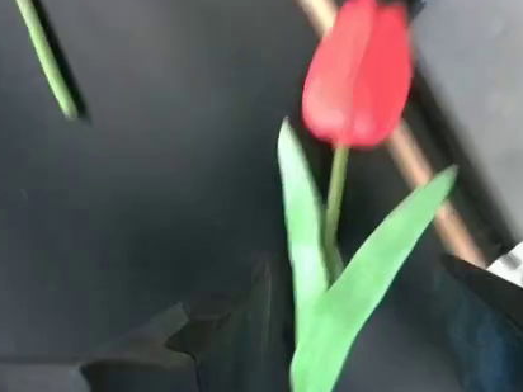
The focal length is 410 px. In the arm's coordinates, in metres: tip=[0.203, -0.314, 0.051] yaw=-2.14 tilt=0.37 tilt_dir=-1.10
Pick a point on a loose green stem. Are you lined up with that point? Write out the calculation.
Loose green stem: pixel (39, 42)
Spot straight below the gripper: (322, 246)
Offset right in the picture ≈ -0.098 m
Offset up in the picture ≈ 0.073 m
Picture right, in the arm's axes = (cos(yaw), sin(yaw)) = (cos(-2.14), sin(-2.14)) = (-0.539, -0.842)
Picture up, in the arm's axes = (-sin(yaw), cos(yaw)) = (0.842, -0.539)
Move = offset right * picture right + offset up * picture up = -0.098 * (-0.539, -0.842) + 0.073 * (0.842, -0.539) = (0.114, 0.043) m
Goal = tip + move = (0.203, -0.314) + (0.114, 0.043) = (0.317, -0.271) m
Distance to move = sqrt(0.114^2 + 0.043^2) = 0.122 m
Lined up (within 0.02 m)? 0.122 >= 0.02, so no
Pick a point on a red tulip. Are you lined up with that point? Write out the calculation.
Red tulip: pixel (359, 69)
Spot straight below the gripper: (322, 246)
Offset right in the picture ≈ 0.010 m
Offset up in the picture ≈ 0.061 m
Picture right, in the arm's axes = (cos(yaw), sin(yaw)) = (cos(-2.14), sin(-2.14)) = (-0.539, -0.842)
Picture up, in the arm's axes = (-sin(yaw), cos(yaw)) = (0.842, -0.539)
Move = offset right * picture right + offset up * picture up = 0.010 * (-0.539, -0.842) + 0.061 * (0.842, -0.539) = (0.046, -0.041) m
Goal = tip + move = (0.203, -0.314) + (0.046, -0.041) = (0.249, -0.355) m
Distance to move = sqrt(0.046^2 + (-0.041)^2) = 0.062 m
Lined up (within 0.02 m)? 0.062 >= 0.02, so no
